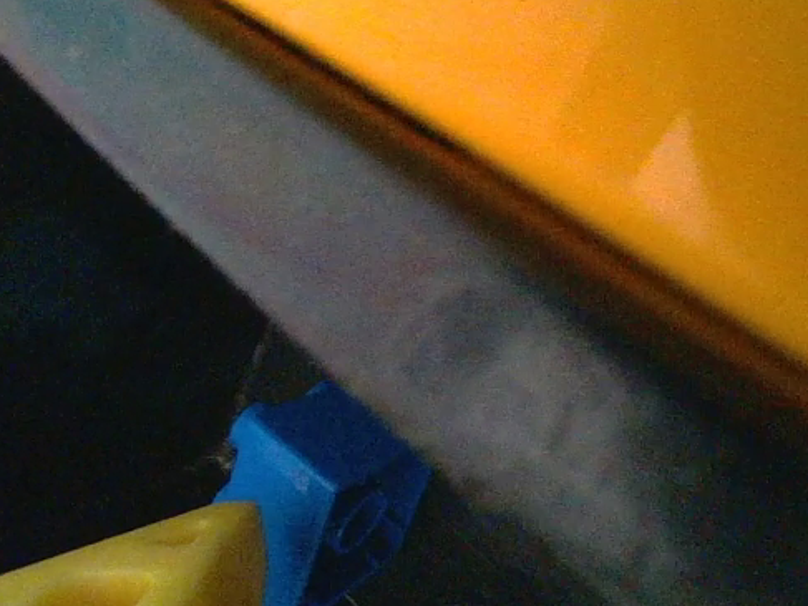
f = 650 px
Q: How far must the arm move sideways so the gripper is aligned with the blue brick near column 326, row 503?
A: left by 0.6 inches
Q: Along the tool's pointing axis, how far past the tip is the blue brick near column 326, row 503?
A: 0.3 inches
